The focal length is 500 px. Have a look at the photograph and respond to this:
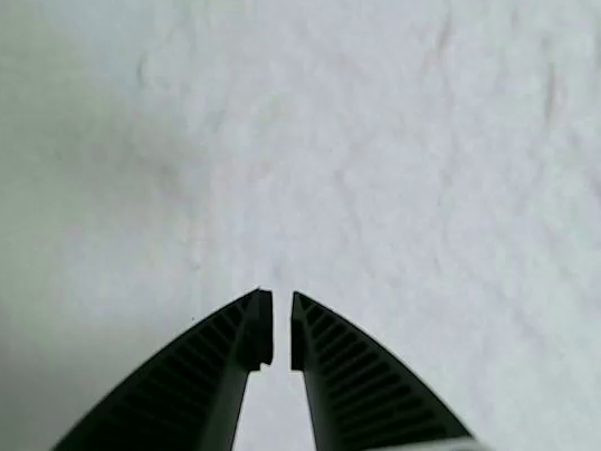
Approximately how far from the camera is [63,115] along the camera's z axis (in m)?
0.180

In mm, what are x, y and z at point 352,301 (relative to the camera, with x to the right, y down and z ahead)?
(19, 28, 186)

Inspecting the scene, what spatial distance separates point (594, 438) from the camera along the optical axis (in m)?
0.190

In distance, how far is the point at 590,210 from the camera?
6.86 inches

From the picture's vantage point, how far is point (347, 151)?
0.576 feet

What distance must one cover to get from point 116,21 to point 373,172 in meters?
0.102

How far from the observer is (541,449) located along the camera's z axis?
19.2 cm

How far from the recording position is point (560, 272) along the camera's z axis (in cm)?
17.9

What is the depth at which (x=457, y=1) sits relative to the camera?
0.165 meters

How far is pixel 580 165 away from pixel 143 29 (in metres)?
0.155

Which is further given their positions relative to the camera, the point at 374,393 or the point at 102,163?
the point at 102,163

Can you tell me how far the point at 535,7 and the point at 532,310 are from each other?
10.2 cm

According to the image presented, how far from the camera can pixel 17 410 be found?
0.668 feet

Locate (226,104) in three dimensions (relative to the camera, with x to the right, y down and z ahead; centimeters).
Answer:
(-2.6, -4.2, 17.5)

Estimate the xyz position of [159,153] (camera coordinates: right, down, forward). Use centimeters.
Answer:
(-5.0, -2.6, 18.0)

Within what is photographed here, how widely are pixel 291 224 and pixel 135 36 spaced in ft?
0.274

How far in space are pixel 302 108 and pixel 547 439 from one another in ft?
0.505

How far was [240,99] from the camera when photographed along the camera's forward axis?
0.573 ft

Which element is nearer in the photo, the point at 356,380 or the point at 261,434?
the point at 356,380

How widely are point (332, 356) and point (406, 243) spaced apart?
8.3 centimetres

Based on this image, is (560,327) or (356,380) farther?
(560,327)
